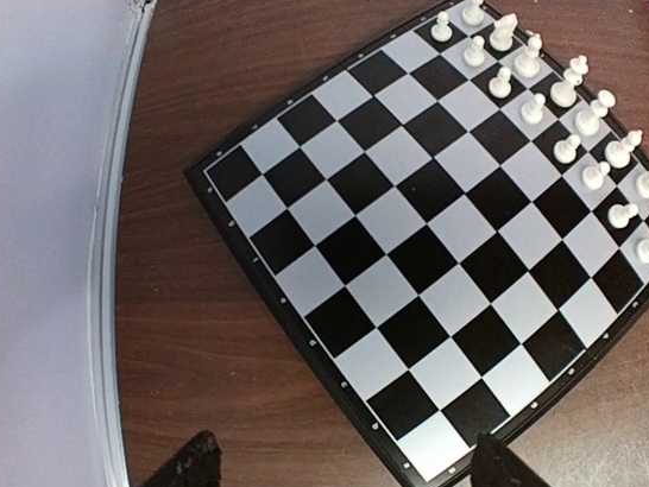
Query: What is the true 3D distance from the point at (x=322, y=132) to the point at (x=21, y=264) in centimeters?
Result: 24.8cm.
Query: What is the true 3D distance from the point at (x=298, y=481) to the point at (x=213, y=279) in centimeters?
Result: 15.1cm.
Query: What is the true 3D distance from the point at (x=453, y=326) to the point at (x=73, y=228) in centimeters?
Result: 31.4cm.
Query: Where along the depth axis is the point at (x=73, y=228), counting from the camera in centimeters?
Result: 30.5cm.
Query: Depth estimate for the point at (x=453, y=326), please. Measure in centimeters.
Result: 22.4cm.
Query: Estimate the camera's range to the point at (x=21, y=264). Measure in centimeters.
Result: 24.7cm.
Query: depth check: the point at (x=298, y=481) beyond the point at (x=213, y=279)? Write 1 for yes and 0 for no.
Result: 0
